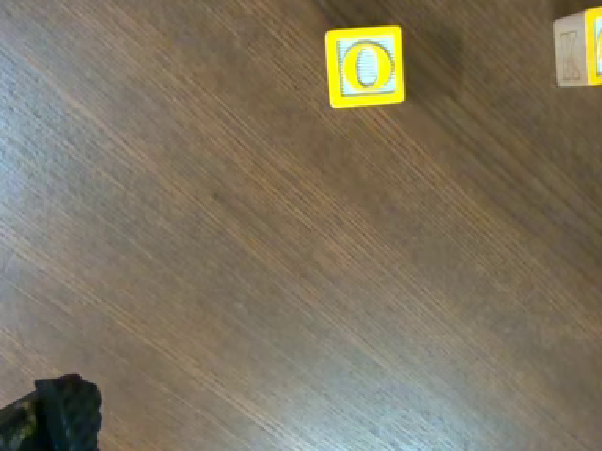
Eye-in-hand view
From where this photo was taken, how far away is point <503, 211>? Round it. ~24 cm.
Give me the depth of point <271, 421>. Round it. ~28 cm.
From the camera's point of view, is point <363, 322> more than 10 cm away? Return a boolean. True
